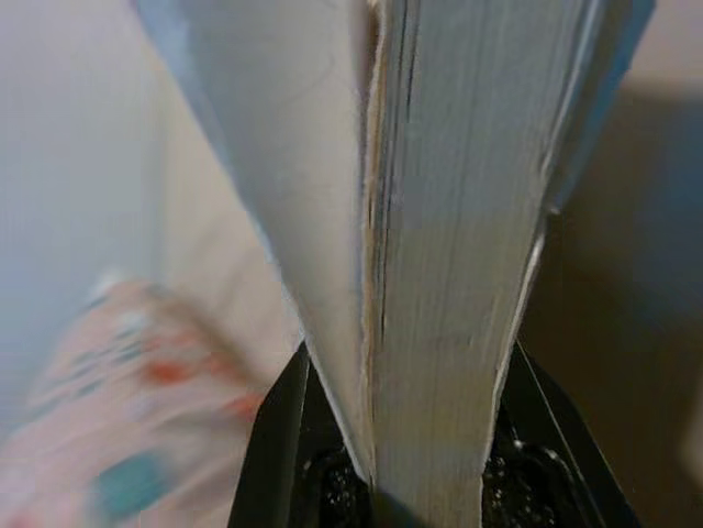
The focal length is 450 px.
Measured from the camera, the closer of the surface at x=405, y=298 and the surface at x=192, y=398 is the surface at x=405, y=298.
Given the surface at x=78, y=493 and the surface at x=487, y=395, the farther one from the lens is the surface at x=78, y=493.
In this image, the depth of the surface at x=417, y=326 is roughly 6.1 cm.
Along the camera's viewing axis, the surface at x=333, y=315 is 6.2 cm out.
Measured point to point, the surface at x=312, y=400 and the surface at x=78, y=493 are 17.5 cm apart.
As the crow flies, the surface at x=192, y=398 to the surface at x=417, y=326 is 23.0 cm.
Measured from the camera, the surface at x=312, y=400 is 7.0 cm away.
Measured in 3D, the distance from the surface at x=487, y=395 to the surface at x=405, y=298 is 1.9 cm.
